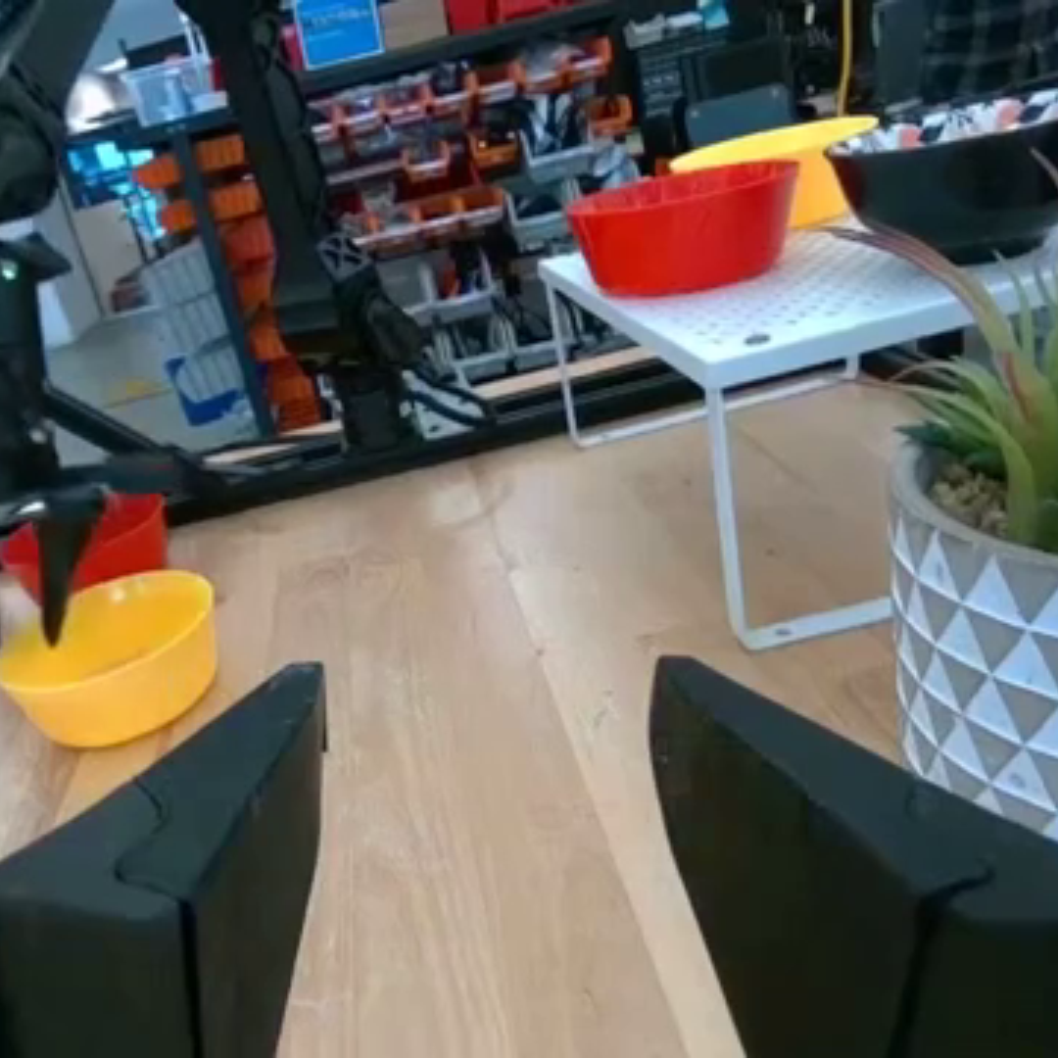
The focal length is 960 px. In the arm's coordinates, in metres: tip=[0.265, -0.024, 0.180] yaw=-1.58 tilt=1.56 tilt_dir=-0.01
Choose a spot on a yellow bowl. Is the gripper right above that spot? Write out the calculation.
Yellow bowl: at (107, 686)
Where the gripper would land: below the image
Gap right in the image ≈ -0.184 m
Gap up in the image ≈ 0.302 m
Image right, in the arm's axes = (cos(yaw), sin(yaw)) = (cos(-1.58), sin(-1.58)) = (-0.009, -1.000)
Image up, in the arm's axes = (-sin(yaw), cos(yaw)) = (1.000, -0.009)
Move = gap right * image right + gap up * image up = -0.184 * (-0.009, -1.000) + 0.302 * (1.000, -0.009) = (0.304, 0.181) m
Target = tip + move = (0.265, -0.024) + (0.304, 0.181) = (0.569, 0.157) m
Distance to move = sqrt(0.304^2 + 0.181^2) = 0.354 m
Lined up (within 0.02 m)? 0.354 >= 0.02, so no
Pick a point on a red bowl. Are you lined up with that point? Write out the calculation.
Red bowl: at (683, 233)
Where the gripper would land: below the image
Gap right in the image ≈ 0.134 m
Gap up in the image ≈ 0.393 m
Image right, in the arm's axes = (cos(yaw), sin(yaw)) = (cos(-1.58), sin(-1.58)) = (-0.009, -1.000)
Image up, in the arm's axes = (-sin(yaw), cos(yaw)) = (1.000, -0.009)
Move = gap right * image right + gap up * image up = 0.134 * (-0.009, -1.000) + 0.393 * (1.000, -0.009) = (0.392, -0.138) m
Target = tip + move = (0.265, -0.024) + (0.392, -0.138) = (0.657, -0.162) m
Distance to move = sqrt(0.392^2 + (-0.138)^2) = 0.416 m
Lined up (within 0.02 m)? 0.416 >= 0.02, so no
